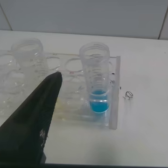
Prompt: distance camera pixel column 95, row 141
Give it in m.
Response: 0.212

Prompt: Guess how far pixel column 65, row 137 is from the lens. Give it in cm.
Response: 22.2

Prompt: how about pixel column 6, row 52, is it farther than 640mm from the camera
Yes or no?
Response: No

